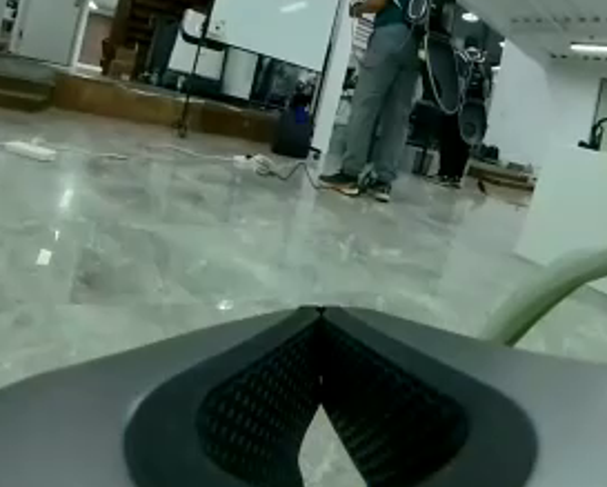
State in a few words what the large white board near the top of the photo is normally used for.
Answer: writing and drawing with markers
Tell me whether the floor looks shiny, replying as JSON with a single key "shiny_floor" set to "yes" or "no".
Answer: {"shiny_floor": "yes"}
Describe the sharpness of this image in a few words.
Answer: somewhat blurry, low resolution
How long would a straight line from pixel column 223, row 74 to the whiteboard at column 276, row 12 be (m)?
Answer: 1.35m
